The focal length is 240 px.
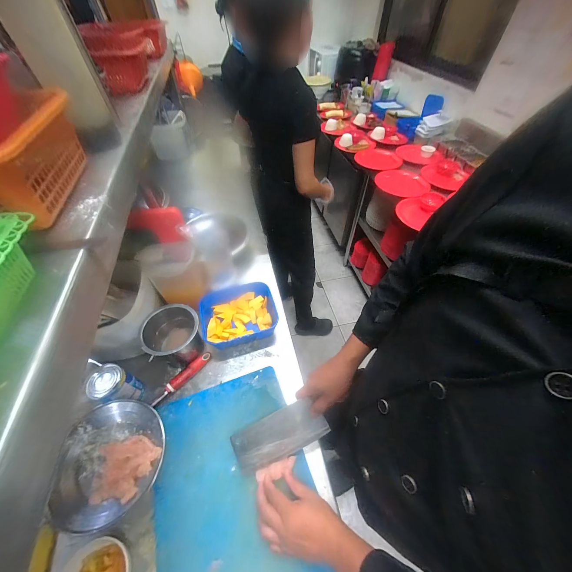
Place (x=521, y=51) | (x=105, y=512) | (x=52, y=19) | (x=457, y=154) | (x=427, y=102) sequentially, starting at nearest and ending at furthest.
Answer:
1. (x=52, y=19)
2. (x=105, y=512)
3. (x=521, y=51)
4. (x=457, y=154)
5. (x=427, y=102)

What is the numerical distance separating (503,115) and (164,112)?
164.1cm

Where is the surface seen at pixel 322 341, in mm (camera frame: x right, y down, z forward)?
(242, 369, 1598)

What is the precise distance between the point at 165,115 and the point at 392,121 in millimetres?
1324

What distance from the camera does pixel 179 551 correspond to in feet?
1.398

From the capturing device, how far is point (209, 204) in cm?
176.7

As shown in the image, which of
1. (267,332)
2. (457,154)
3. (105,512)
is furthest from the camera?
(457,154)

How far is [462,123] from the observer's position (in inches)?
44.66

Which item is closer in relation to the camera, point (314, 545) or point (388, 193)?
point (314, 545)

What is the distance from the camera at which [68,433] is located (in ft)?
1.583

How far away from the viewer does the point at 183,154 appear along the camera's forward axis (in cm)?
139.4

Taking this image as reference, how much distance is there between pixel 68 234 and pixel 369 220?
1350 millimetres

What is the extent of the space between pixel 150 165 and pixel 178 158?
0.522 ft

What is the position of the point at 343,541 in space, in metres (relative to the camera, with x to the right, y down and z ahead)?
(0.086, 0.383, 0.363)

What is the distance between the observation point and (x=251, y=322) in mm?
717

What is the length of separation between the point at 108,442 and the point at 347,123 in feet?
6.364

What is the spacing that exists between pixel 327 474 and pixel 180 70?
78.24 inches

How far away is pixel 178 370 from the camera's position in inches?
25.46

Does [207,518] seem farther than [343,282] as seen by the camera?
No

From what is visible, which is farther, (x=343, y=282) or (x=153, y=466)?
(x=343, y=282)

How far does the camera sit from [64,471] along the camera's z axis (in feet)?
1.481

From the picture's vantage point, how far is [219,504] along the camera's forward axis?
460 millimetres

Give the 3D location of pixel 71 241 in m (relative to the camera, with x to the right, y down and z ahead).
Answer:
(-0.241, -0.051, 0.272)
